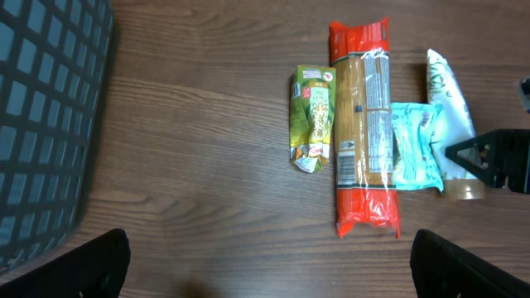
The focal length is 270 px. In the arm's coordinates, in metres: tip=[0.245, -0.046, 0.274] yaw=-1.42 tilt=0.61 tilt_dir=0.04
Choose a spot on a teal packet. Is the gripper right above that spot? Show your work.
Teal packet: at (416, 170)
Going straight down, the gripper lands at: (248, 204)
Error right in the image ≈ 0.226 m
Error up in the image ≈ 0.049 m
Image right, in the arm's axes = (cos(yaw), sin(yaw)) = (cos(-1.42), sin(-1.42)) = (0.150, -0.989)
Image up, in the arm's axes = (-sin(yaw), cos(yaw)) = (0.989, 0.150)
Move = error right × image right + error up × image up = 0.226 × (0.150, -0.989) + 0.049 × (0.989, 0.150) = (0.082, -0.216) m
Goal = tip + move = (0.245, -0.046) + (0.082, -0.216) = (0.327, -0.262) m
Distance to move = √(0.082² + (-0.216)²) = 0.231 m
Lined up (within 0.02 m)? 0.231 ≥ 0.02, so no
